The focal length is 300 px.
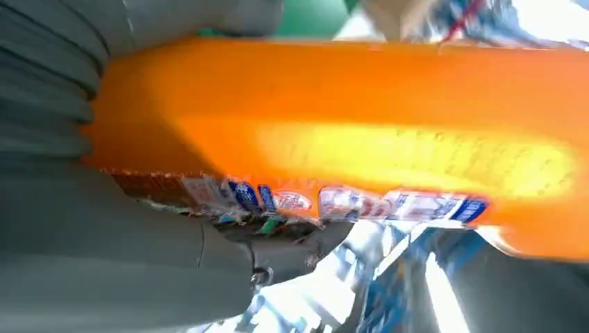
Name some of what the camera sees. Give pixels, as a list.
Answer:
- held bottle [348,139]

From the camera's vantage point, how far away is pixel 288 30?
541 mm
